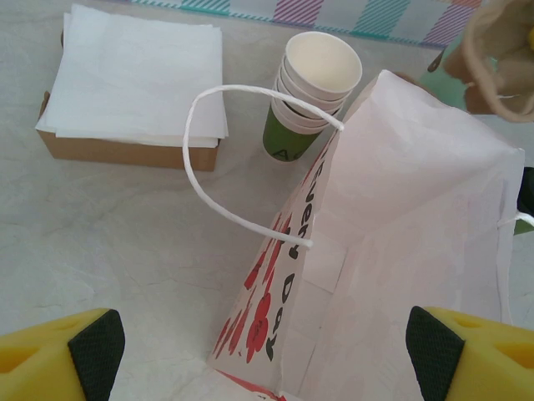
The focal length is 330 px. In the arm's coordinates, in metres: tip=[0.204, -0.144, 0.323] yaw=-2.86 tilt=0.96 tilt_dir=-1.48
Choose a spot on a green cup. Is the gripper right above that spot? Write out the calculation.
Green cup: pixel (286, 138)
Going straight down, the gripper lands at: (190, 358)
Offset right in the picture ≈ 0.092 m
Offset up in the picture ≈ 0.254 m
Picture right, in the arm's axes = (cos(yaw), sin(yaw)) = (cos(-2.86), sin(-2.86)) = (-0.961, -0.278)
Picture up, in the arm's axes = (-sin(yaw), cos(yaw)) = (0.278, -0.961)
Move = offset right × picture right + offset up × picture up = 0.092 × (-0.961, -0.278) + 0.254 × (0.278, -0.961) = (-0.018, -0.270) m
Goal = tip + move = (0.204, -0.144) + (-0.018, -0.270) = (0.186, -0.414) m
Distance to move = √((-0.018)² + (-0.270)²) = 0.271 m
Lined up (within 0.02 m)? 0.271 ≥ 0.02, so no
